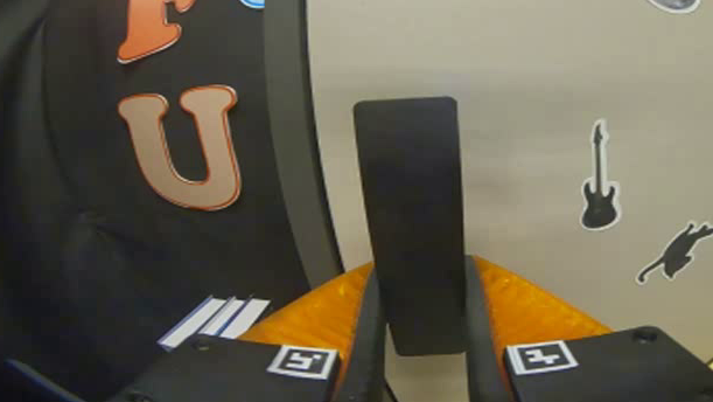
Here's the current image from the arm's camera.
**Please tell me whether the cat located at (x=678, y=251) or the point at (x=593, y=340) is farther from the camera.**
cat located at (x=678, y=251)

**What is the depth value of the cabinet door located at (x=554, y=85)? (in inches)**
5.4

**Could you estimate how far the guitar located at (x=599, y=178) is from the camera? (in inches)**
5.9

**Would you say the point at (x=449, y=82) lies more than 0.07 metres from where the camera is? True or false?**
True

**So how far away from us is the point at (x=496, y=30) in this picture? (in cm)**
13.1

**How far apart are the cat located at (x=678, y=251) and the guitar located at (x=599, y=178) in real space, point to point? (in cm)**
8.7

